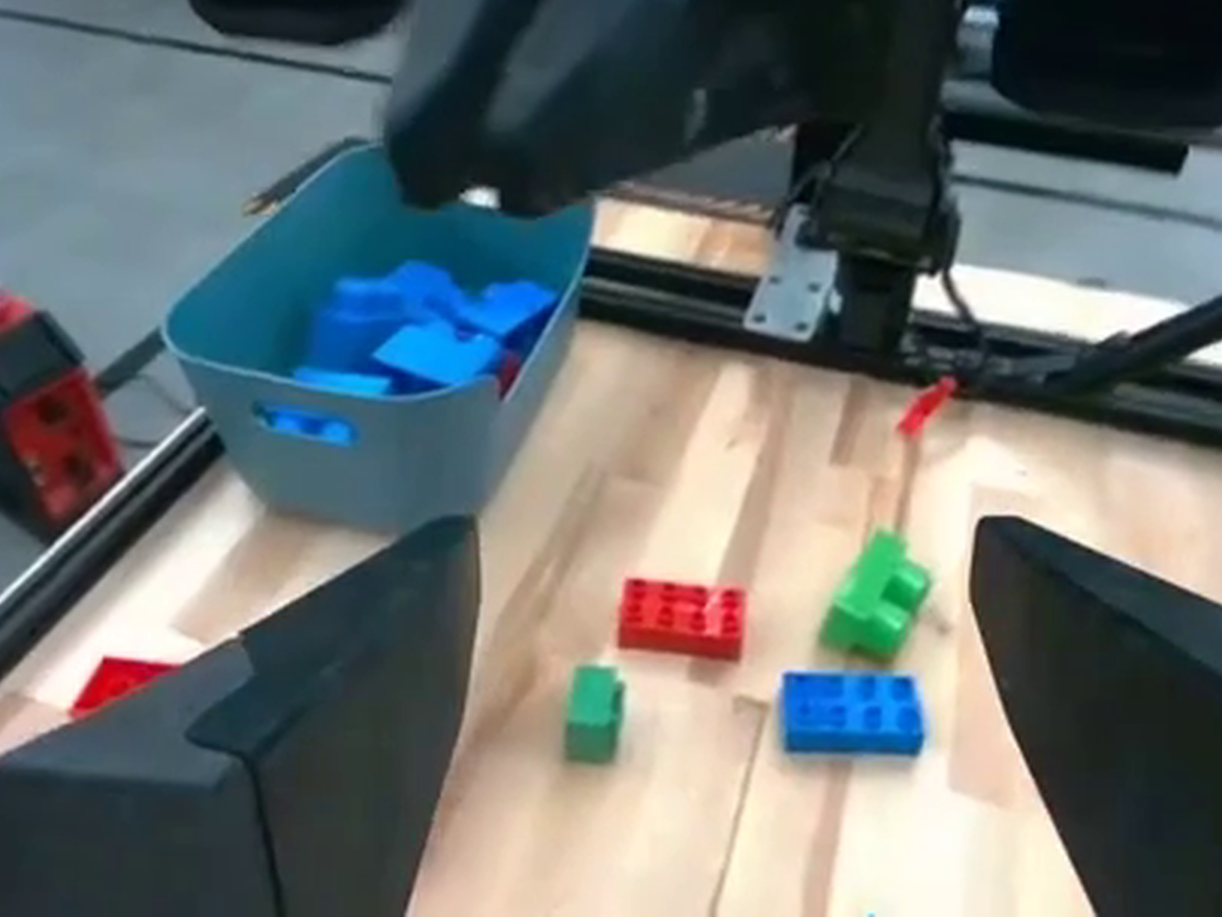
The blue block at pixel column 852, row 710 length?
6.4 cm.

What does the blue block at pixel column 852, row 710 measure across?
3.5 cm.

Tell me the distance between the camera and the blue block at pixel column 852, row 710.
45.4 cm.

What's the z-distance of the sharp green block at pixel column 595, row 701 from the camera?
44.3 cm.

